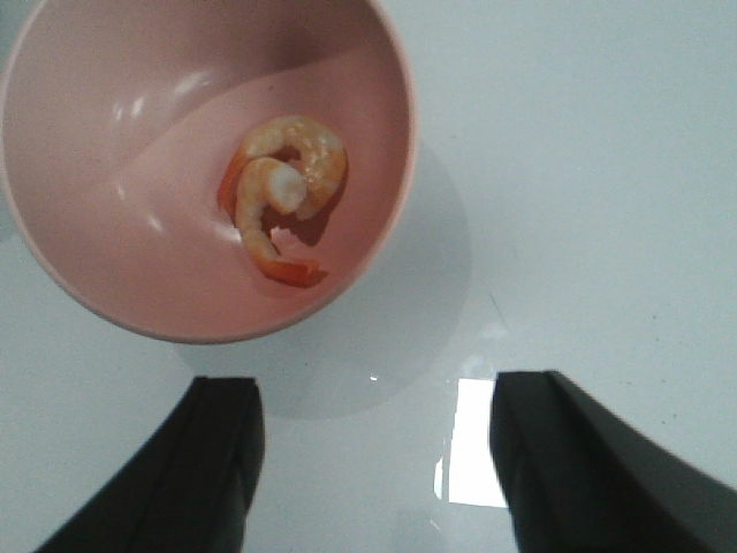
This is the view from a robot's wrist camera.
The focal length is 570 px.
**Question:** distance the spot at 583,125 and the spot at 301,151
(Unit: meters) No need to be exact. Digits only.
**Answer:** 0.11

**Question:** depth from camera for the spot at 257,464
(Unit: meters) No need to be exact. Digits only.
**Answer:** 0.12

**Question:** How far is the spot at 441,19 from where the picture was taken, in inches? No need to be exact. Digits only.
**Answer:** 9

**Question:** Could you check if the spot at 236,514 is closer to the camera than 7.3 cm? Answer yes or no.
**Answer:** No.

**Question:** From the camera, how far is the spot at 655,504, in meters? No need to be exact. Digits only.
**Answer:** 0.07

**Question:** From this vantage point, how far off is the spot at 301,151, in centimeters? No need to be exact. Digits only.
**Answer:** 22

